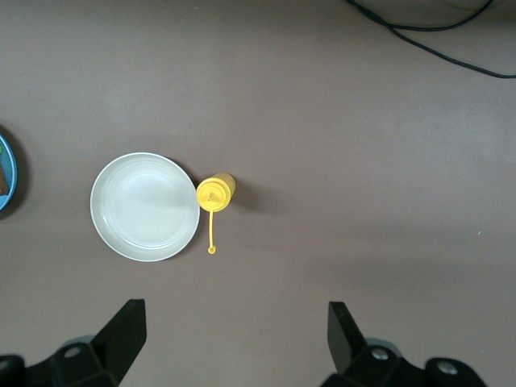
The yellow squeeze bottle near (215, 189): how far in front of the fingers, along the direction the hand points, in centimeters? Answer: Still 26.0 centimeters.
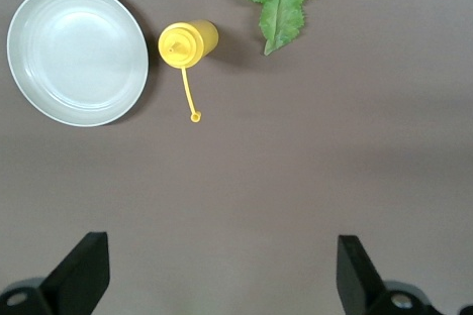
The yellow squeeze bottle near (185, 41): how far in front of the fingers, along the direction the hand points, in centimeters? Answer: Still 23.9 centimeters.
